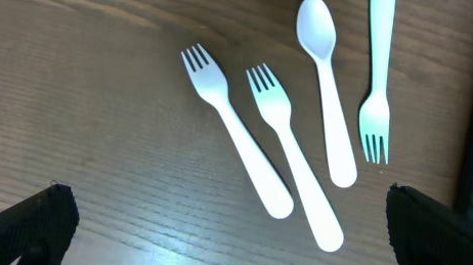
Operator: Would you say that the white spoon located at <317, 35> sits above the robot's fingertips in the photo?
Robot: Yes.
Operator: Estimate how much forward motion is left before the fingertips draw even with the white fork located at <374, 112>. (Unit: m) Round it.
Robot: 0.17 metres.
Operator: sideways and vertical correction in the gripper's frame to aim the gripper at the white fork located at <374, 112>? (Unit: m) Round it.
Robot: Right 0.12 metres and down 0.07 metres.
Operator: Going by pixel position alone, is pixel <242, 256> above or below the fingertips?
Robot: Below.
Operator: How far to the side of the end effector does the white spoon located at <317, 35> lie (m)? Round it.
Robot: Right 0.08 metres.
